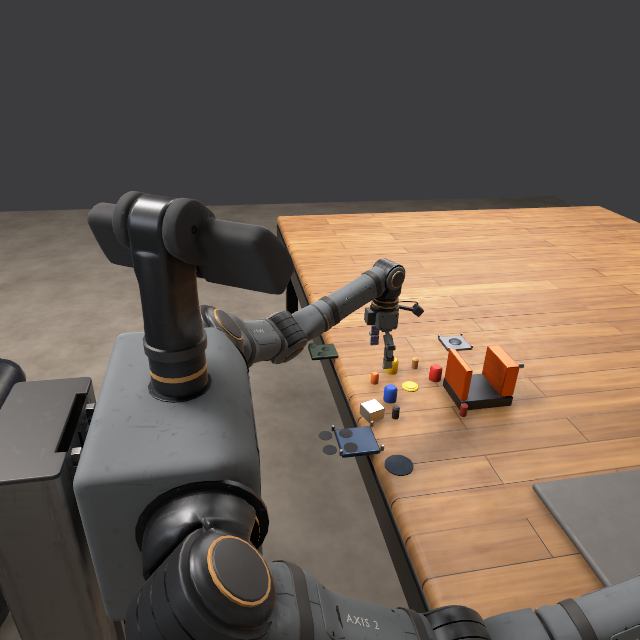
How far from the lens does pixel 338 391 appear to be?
167.2 cm

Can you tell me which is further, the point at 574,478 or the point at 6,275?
the point at 6,275

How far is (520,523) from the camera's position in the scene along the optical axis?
1.126 m

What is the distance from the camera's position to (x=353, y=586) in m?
1.912

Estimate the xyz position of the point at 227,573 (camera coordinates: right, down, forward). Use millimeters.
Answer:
(-72, 197, 406)

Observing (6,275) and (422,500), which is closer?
(422,500)

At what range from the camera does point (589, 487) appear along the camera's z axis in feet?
3.934

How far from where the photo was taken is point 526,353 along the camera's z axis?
175.5cm

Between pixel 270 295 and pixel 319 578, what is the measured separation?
2.469 m

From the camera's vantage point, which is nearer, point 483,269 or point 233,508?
point 233,508

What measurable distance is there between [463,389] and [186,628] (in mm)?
1168

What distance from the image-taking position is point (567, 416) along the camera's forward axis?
1.458 metres

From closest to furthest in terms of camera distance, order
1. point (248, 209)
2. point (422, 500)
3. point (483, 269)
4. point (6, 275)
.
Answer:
point (422, 500) < point (483, 269) < point (6, 275) < point (248, 209)

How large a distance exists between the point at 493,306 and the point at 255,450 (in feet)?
5.619

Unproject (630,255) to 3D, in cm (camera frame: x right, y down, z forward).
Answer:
(155.9, -32.4, 262.3)

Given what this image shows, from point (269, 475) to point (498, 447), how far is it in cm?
131.6

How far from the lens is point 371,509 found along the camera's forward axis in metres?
2.231

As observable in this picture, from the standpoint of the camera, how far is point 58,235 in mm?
5195

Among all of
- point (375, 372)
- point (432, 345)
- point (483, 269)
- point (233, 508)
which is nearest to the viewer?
point (233, 508)

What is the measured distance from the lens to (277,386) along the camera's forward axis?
3010mm

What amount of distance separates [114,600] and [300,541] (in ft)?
5.478

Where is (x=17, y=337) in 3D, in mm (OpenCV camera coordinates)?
(-1984, 115, 3425)

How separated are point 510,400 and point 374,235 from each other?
1.502 metres
